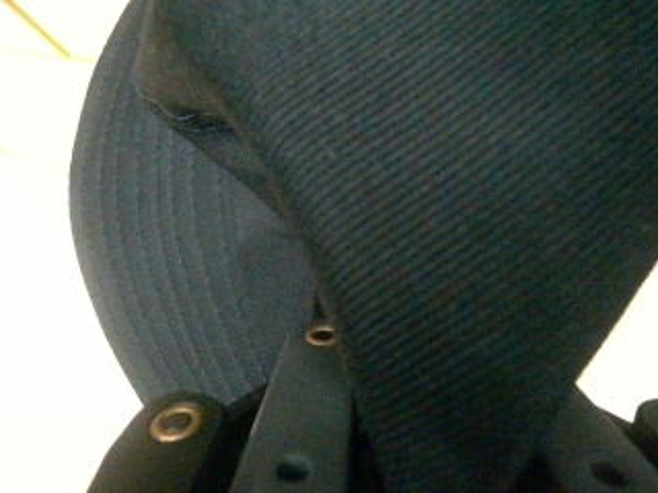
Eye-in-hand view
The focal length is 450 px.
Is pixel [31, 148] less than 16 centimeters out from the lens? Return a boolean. False
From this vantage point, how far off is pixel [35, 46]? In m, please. 0.309 meters.
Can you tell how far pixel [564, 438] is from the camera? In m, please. 0.060 meters.
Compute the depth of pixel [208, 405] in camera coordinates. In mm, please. 68 millimeters.
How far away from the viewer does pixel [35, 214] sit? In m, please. 0.299 meters.
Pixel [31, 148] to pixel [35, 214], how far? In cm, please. 4.5 centimeters.
